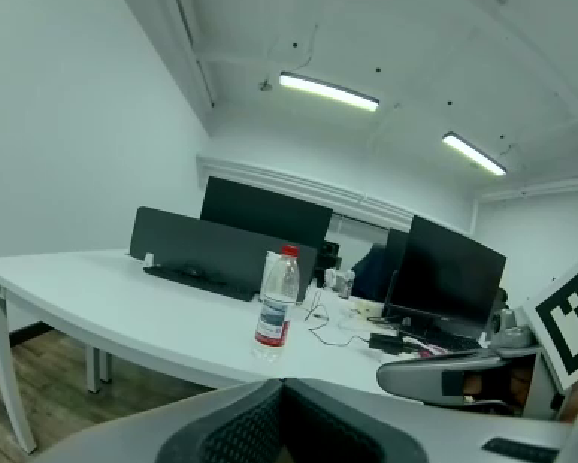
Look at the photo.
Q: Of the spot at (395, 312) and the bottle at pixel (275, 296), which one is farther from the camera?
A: spot at (395, 312)
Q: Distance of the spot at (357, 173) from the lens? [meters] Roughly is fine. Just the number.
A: 3.7
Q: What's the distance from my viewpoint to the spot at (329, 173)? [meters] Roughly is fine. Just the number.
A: 3.7
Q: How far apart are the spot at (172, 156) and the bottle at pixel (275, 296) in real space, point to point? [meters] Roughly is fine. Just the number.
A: 2.8
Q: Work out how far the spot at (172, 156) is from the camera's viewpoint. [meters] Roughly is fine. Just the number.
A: 2.6
